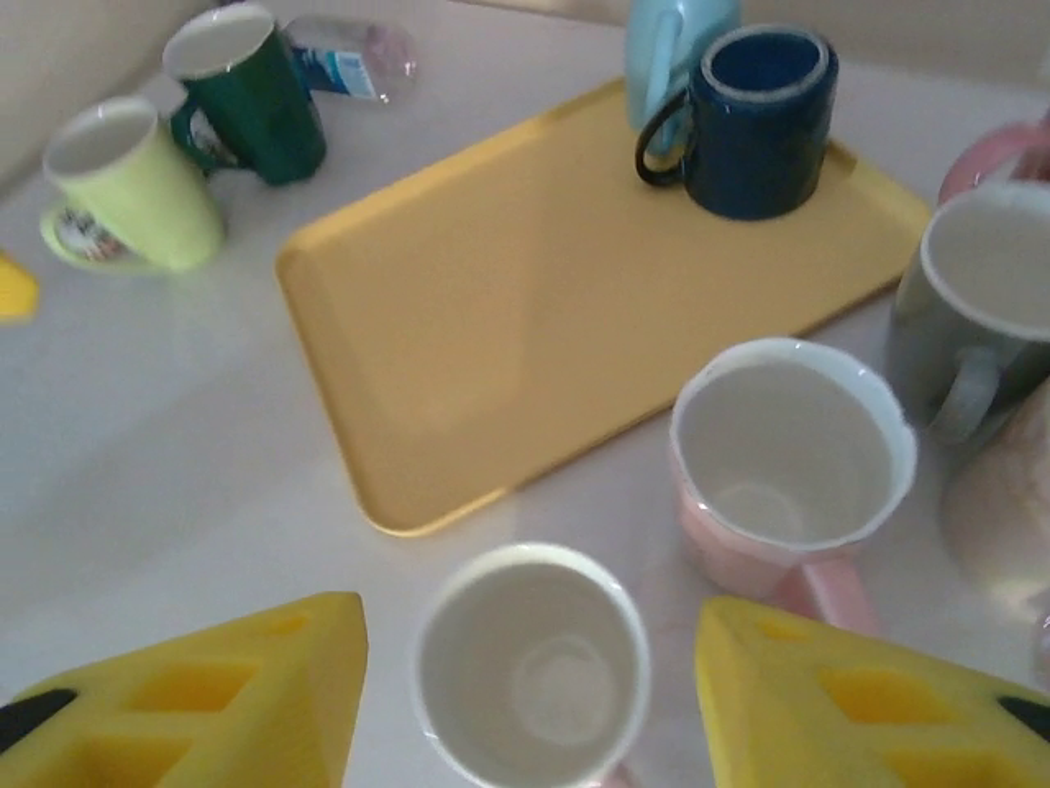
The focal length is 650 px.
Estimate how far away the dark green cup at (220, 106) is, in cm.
47.1
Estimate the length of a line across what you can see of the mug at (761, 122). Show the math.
True size ≈ 9.3 cm
Opposite edges: (686, 88), (824, 150)
Size in pixels = sqrt((824 - 686)^2 + (150 - 88)^2) = 151 px
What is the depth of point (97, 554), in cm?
38.8
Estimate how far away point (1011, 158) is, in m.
0.285
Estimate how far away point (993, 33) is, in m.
0.449
